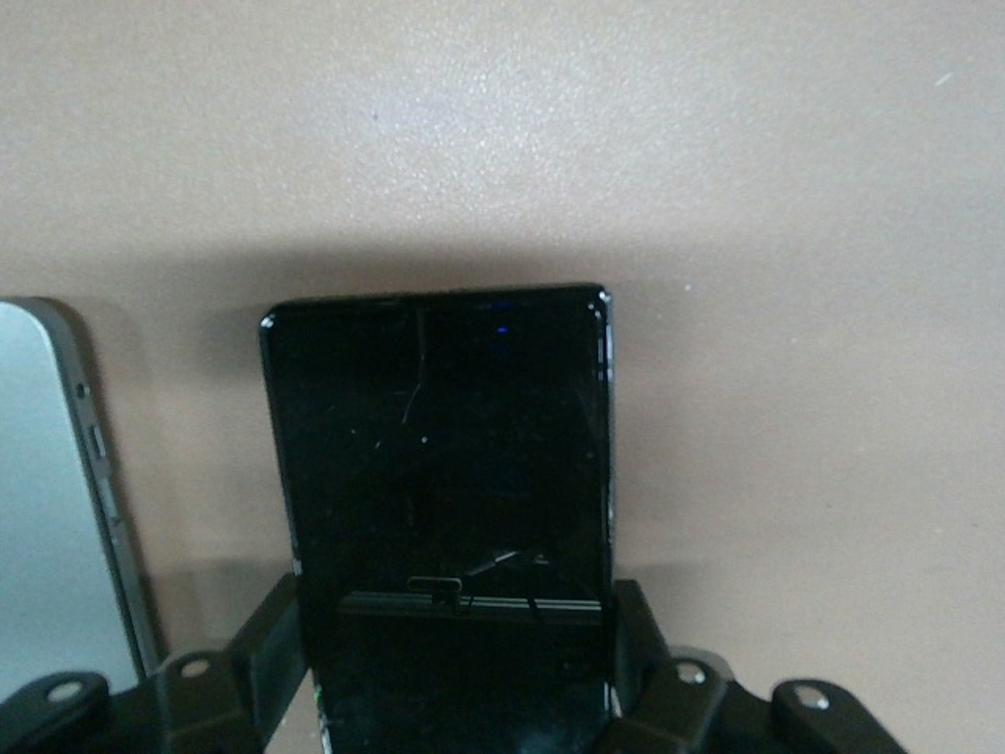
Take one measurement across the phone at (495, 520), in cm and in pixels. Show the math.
Actual size ≈ 6.8 cm
Edge pixels: (291, 526), (611, 518)
Apparent size = √((611 - 291)² + (526 - 518)²) = 320 px
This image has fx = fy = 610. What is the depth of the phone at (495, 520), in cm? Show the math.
Distance from the camera = focal length · actual size / apparent size = 610 · 6.8 / 320 = 13.0 cm
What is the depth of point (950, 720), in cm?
17.0
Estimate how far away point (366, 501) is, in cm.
12.8
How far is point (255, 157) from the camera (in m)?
0.131
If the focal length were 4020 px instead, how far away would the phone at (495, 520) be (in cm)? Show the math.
Distance from the camera = focal length · actual size / apparent size = 4020 · 6.8 / 320 = 85.4 cm
